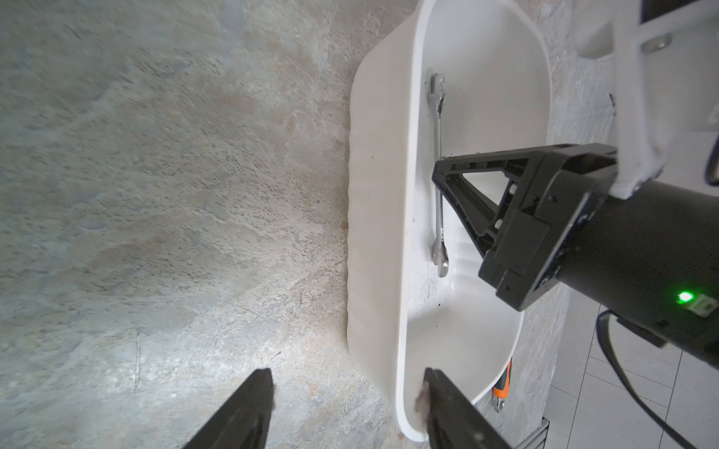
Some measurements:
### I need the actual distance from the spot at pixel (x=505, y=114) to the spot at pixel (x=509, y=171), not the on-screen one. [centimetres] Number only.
8.3

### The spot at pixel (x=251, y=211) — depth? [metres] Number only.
0.134

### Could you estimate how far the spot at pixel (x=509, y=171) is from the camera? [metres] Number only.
0.144

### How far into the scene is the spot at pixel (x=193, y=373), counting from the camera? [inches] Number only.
5.0

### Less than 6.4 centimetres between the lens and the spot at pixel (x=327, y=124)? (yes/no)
no

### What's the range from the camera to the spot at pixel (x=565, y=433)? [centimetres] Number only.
56.6

